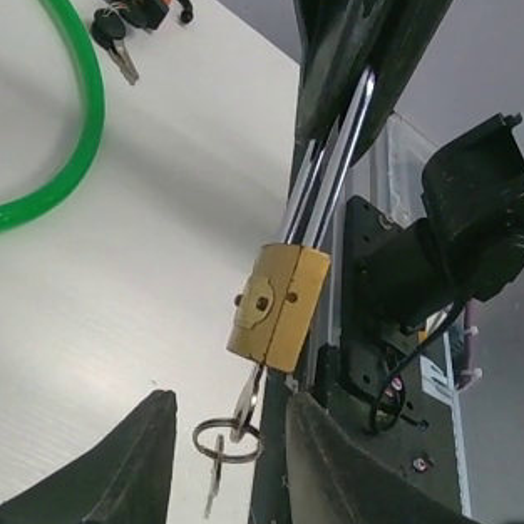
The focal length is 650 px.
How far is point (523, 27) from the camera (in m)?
0.64
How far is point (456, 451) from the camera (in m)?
0.46
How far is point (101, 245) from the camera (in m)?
0.36
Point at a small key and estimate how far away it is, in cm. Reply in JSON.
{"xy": [107, 29], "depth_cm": 44.8}
